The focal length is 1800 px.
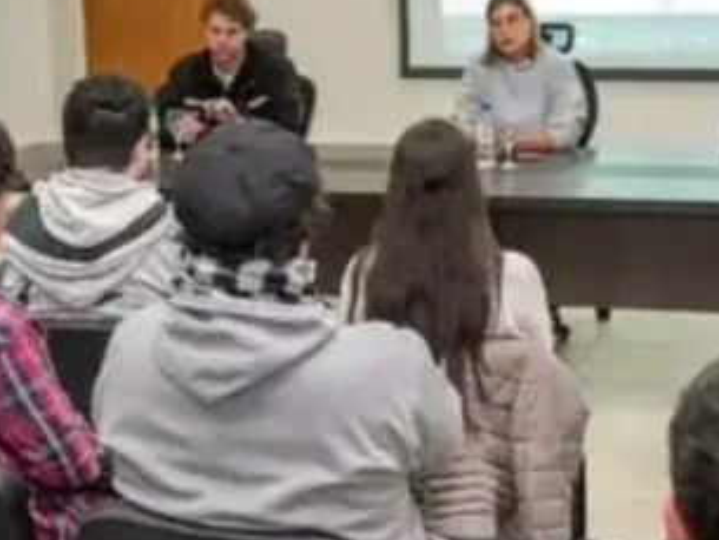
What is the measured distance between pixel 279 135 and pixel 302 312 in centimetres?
25

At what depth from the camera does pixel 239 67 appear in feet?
19.2

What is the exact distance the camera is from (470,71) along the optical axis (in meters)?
5.93

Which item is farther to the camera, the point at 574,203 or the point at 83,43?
the point at 83,43

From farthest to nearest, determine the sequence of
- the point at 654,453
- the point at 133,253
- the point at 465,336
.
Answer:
1. the point at 654,453
2. the point at 133,253
3. the point at 465,336

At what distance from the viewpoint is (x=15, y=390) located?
271cm

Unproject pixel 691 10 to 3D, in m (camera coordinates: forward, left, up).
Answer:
(7.80, -1.43, 1.12)

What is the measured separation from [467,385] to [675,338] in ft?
10.9

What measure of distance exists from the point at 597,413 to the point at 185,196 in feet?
10.2

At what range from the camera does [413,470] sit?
2.42 m

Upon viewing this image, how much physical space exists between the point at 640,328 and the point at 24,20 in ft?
11.7

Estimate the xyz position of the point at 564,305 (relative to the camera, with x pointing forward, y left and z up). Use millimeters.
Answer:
(5265, -596, -103)

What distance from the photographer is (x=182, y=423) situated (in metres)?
2.40

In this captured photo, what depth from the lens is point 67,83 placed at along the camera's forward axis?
8542 mm

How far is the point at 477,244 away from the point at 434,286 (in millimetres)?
123

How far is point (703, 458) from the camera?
146 centimetres

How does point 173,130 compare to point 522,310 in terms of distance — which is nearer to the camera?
point 522,310

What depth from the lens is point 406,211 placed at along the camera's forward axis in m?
2.98

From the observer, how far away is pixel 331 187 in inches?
207

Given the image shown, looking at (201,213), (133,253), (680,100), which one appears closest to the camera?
(201,213)

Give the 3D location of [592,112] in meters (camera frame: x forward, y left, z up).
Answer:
(5.93, -0.76, 0.52)

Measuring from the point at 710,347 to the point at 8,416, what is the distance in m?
3.68

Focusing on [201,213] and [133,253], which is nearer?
[201,213]
